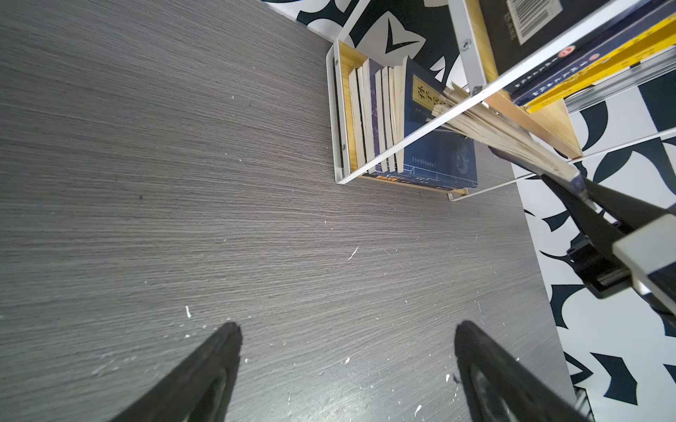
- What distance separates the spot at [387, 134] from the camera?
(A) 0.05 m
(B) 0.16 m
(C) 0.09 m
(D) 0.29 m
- D
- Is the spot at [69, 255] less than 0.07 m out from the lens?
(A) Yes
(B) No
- B
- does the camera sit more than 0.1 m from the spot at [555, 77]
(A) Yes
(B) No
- A
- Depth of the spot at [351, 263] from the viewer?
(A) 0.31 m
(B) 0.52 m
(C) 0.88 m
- A
